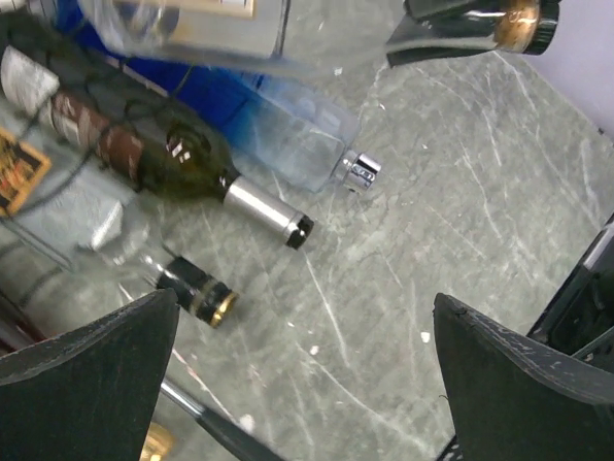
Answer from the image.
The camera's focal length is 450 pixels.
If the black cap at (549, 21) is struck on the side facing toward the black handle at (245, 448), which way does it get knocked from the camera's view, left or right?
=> Right.
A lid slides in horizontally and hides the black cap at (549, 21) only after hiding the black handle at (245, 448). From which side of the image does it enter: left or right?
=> Left.
